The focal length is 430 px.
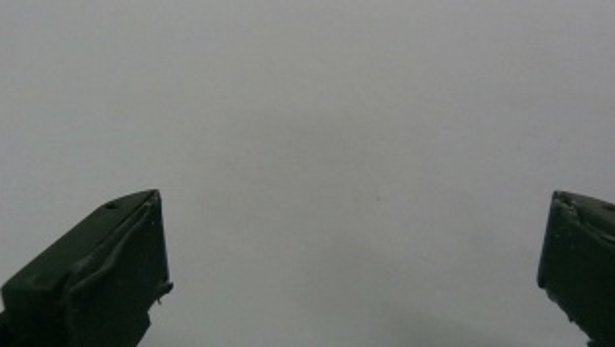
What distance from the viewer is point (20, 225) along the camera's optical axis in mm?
164

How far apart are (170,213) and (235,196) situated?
25 millimetres

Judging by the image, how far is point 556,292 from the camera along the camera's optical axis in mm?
87

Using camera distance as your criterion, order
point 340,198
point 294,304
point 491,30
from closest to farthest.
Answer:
point 294,304
point 340,198
point 491,30

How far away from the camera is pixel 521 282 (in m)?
0.141

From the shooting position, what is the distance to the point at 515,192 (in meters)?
0.160

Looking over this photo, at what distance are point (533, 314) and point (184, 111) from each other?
0.515 ft

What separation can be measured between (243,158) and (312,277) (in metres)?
0.057

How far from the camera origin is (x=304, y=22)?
219 millimetres

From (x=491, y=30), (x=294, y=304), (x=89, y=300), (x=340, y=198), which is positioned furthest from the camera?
(x=491, y=30)

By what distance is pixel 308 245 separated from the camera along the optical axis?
0.152m

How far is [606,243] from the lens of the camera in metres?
0.074

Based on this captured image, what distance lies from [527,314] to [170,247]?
12.4 centimetres

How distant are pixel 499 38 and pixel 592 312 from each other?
16.2cm

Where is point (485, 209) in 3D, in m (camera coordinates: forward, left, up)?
(0.156, -0.066, -0.014)

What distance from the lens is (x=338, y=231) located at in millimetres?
155

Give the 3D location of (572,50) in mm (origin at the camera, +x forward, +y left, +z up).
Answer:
(199, -124, 58)

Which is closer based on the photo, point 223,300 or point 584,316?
point 584,316

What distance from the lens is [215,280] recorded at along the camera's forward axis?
0.483 feet

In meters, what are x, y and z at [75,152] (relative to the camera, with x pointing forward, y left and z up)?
(0.182, 0.098, 0.009)

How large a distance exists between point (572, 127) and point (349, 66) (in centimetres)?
9.8

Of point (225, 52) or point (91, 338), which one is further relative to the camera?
point (225, 52)

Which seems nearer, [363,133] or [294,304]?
[294,304]
